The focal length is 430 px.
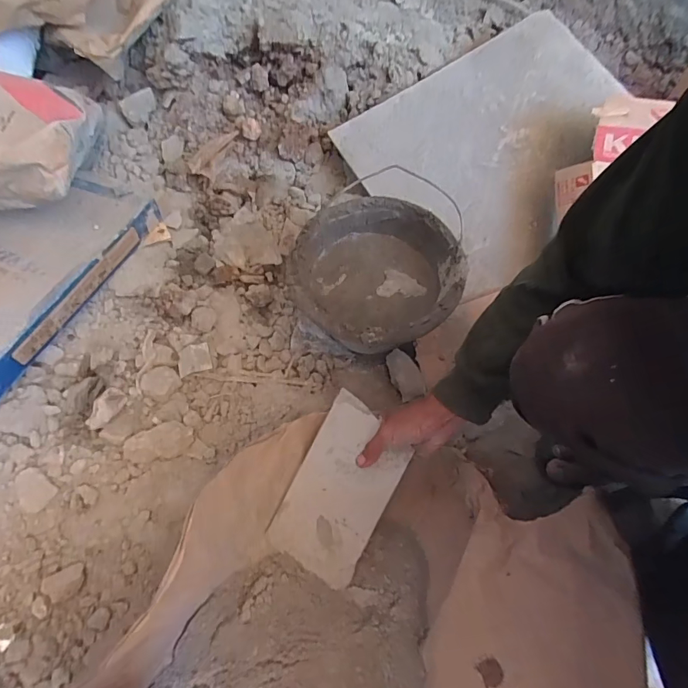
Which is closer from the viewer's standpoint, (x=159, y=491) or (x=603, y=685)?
(x=603, y=685)

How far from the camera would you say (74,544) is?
1.834ft

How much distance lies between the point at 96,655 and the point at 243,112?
916mm

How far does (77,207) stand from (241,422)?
47.3 centimetres

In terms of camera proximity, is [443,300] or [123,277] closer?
[443,300]

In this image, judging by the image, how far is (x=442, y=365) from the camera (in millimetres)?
718

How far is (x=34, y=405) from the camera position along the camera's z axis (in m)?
0.615

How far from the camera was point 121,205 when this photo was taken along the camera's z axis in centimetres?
73.4

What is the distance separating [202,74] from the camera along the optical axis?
0.849 metres

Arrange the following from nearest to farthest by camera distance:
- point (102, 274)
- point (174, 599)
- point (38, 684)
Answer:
point (174, 599) < point (38, 684) < point (102, 274)

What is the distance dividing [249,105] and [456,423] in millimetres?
749

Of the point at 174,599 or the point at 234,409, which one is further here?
the point at 234,409

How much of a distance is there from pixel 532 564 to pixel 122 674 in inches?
16.36

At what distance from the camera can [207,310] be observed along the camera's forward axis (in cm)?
70.6

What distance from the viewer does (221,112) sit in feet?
2.817

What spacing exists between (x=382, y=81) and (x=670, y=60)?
0.695 meters

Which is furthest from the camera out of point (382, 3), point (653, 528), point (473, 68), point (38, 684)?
point (382, 3)

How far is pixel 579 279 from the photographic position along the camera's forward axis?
0.384 meters

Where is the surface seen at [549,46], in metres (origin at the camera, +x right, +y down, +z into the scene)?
(0.390, -0.565, 0.808)

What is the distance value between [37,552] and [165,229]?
1.749ft

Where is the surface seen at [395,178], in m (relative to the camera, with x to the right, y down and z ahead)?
(0.087, -0.280, 0.719)

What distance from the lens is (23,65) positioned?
0.848m

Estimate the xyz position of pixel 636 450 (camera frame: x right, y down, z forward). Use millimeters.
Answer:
(231, 84, 336)
